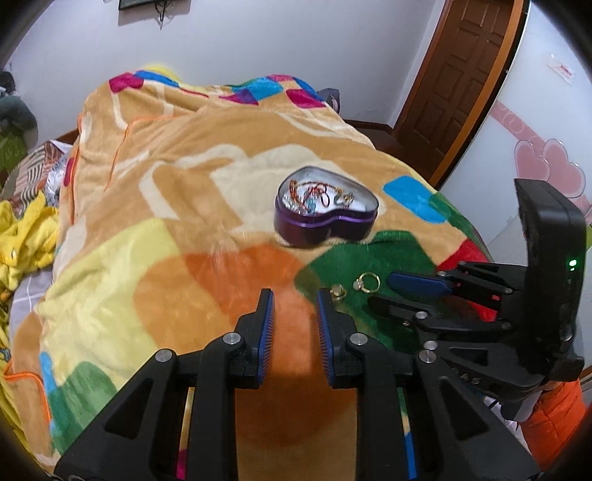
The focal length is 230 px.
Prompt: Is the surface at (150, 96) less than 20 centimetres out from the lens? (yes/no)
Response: No.

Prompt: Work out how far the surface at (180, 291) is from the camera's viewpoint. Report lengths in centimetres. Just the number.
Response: 12.1

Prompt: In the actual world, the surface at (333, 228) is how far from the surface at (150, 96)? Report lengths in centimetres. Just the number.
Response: 51.2

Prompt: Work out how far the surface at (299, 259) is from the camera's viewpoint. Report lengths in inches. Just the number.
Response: 7.7

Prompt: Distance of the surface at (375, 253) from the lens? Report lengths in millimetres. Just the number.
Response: 211

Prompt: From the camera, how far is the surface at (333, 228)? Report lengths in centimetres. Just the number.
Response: 20.3

